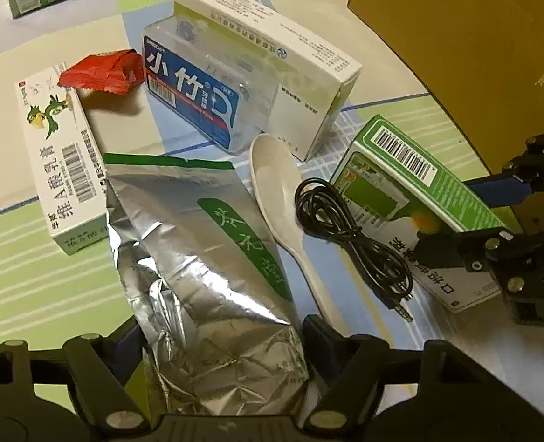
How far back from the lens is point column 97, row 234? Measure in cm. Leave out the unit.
15.8
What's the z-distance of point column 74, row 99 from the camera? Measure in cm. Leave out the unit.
16.9
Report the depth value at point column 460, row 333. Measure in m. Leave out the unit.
0.187
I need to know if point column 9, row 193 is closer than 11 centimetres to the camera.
No.
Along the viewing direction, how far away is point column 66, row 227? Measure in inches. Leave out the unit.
5.5
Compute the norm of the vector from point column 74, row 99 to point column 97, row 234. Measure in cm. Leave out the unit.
8.4
